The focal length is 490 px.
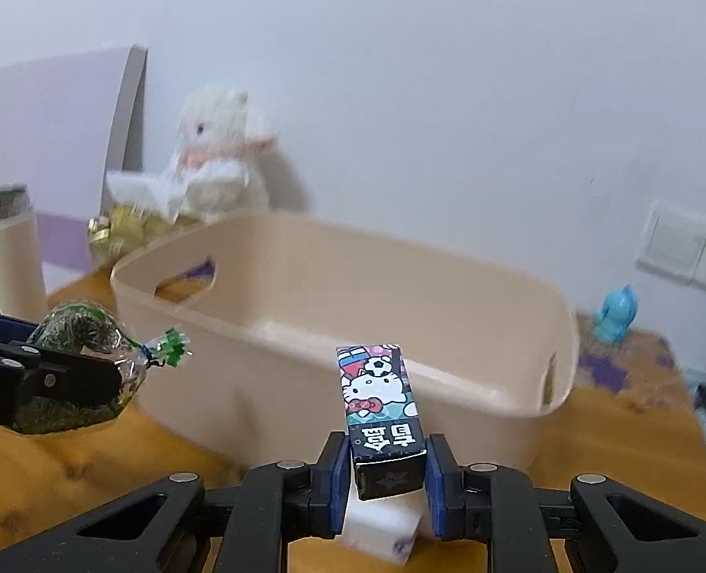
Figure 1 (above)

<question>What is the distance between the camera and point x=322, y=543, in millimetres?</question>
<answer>264 mm</answer>
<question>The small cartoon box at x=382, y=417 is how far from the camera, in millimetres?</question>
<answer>138 mm</answer>
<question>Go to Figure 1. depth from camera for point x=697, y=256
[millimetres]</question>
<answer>536 mm</answer>
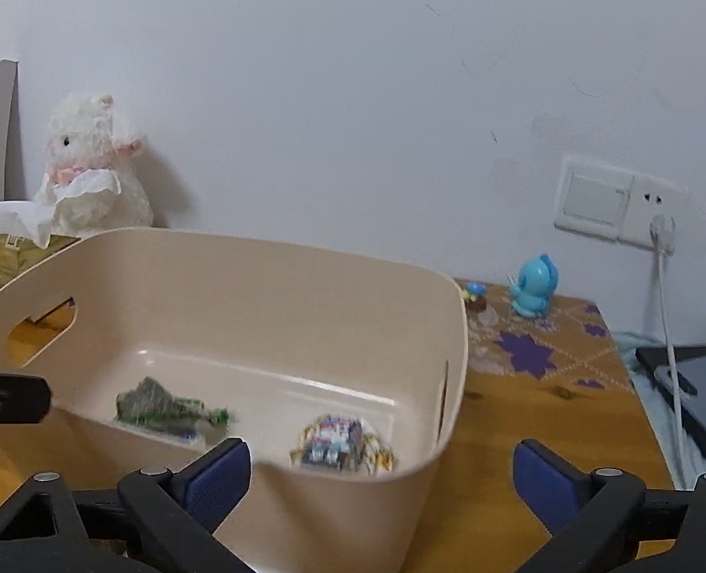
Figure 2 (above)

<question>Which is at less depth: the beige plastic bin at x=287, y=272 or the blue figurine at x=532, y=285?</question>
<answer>The beige plastic bin</answer>
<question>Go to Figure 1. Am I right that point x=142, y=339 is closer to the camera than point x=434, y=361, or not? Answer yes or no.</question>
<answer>Yes</answer>
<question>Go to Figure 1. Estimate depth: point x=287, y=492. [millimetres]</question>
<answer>92 mm</answer>
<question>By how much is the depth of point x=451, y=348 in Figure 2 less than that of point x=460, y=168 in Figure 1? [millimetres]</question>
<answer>327 mm</answer>
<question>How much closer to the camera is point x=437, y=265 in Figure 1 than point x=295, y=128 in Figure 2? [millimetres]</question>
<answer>161 mm</answer>
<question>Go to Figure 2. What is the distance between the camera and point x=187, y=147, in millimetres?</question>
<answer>600 mm</answer>
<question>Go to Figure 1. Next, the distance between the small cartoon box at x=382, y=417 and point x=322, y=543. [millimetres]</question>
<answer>172 mm</answer>
